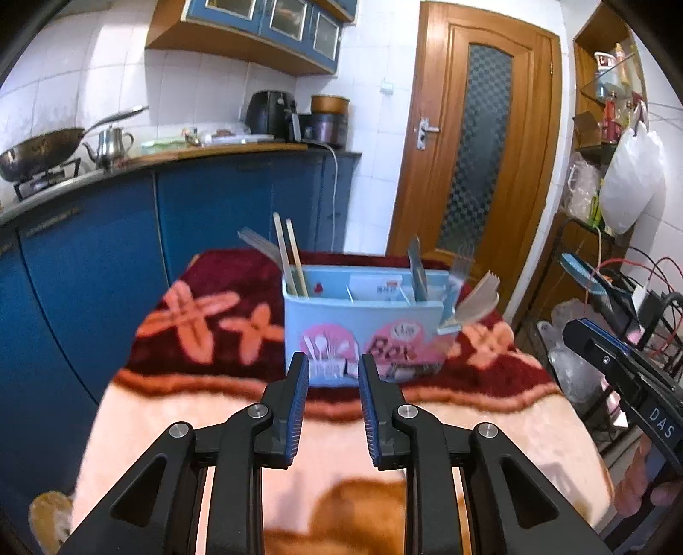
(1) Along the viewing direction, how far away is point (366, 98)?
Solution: About 125.6 cm.
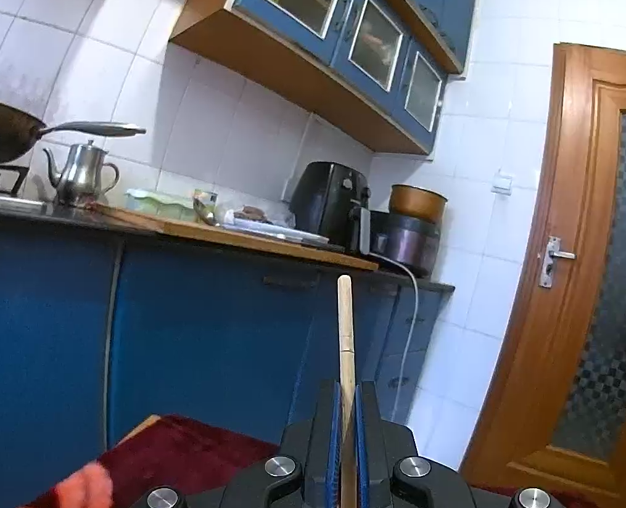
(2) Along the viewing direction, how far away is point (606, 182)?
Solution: About 103.1 cm.
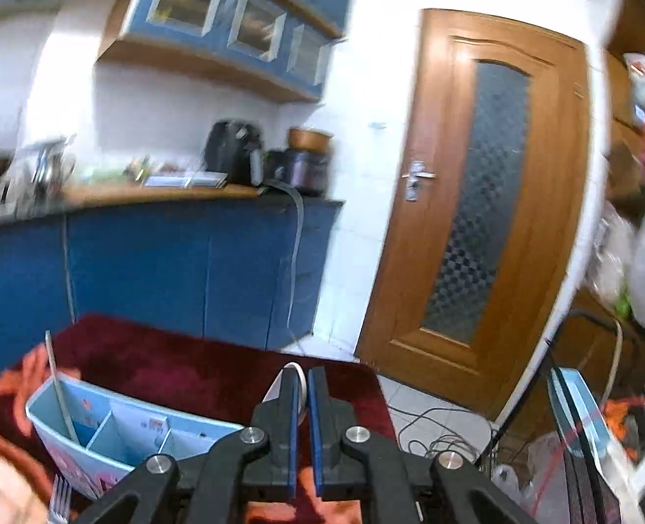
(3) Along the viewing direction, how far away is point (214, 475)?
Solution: About 5.6 cm.
